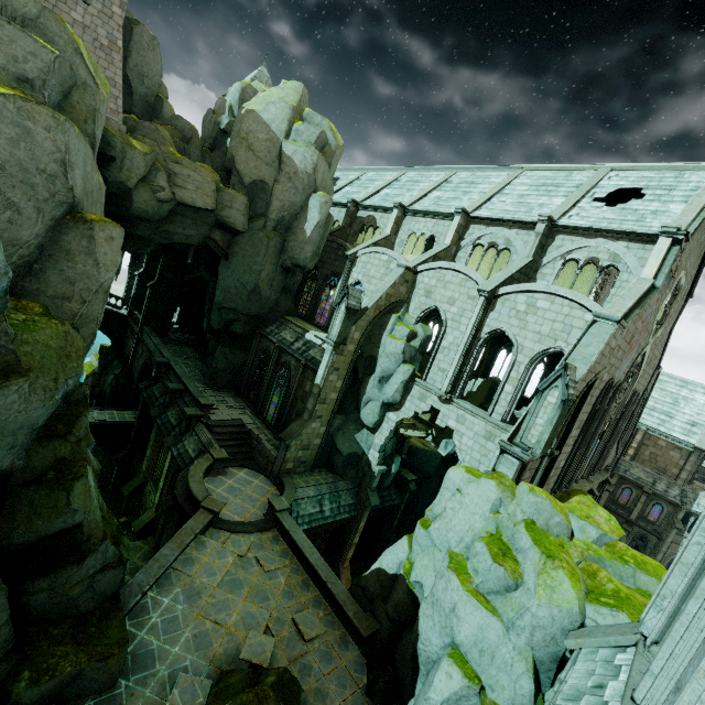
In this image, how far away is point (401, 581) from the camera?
1413cm

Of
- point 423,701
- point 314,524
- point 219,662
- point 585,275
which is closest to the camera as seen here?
point 423,701

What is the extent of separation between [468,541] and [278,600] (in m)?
8.29

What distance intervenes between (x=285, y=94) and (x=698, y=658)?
32830 millimetres

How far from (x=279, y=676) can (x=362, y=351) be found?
15977mm

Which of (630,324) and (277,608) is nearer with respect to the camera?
(277,608)

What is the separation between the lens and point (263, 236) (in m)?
25.2

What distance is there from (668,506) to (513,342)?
30313mm

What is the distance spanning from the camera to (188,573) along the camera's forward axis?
46.5 feet

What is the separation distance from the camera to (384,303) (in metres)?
22.5

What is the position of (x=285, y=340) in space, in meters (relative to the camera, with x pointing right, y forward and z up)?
(-4.96, 26.25, 0.86)

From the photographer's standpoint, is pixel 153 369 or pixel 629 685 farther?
pixel 153 369

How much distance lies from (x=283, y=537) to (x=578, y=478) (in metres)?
19.3

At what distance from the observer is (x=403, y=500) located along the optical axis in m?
27.1

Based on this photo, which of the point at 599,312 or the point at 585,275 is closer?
the point at 599,312

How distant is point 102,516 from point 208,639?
5.63 meters

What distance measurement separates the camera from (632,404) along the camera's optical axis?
2619cm

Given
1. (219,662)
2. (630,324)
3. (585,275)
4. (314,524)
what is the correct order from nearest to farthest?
1. (219,662)
2. (630,324)
3. (314,524)
4. (585,275)

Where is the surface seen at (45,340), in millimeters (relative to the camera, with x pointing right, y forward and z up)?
(-8159, 9375, 308)

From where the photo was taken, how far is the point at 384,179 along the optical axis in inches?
1421

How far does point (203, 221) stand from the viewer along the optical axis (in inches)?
931

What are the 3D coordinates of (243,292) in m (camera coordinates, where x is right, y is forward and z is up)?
(-8.09, 26.28, 4.48)

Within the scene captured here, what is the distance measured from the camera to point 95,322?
506 inches
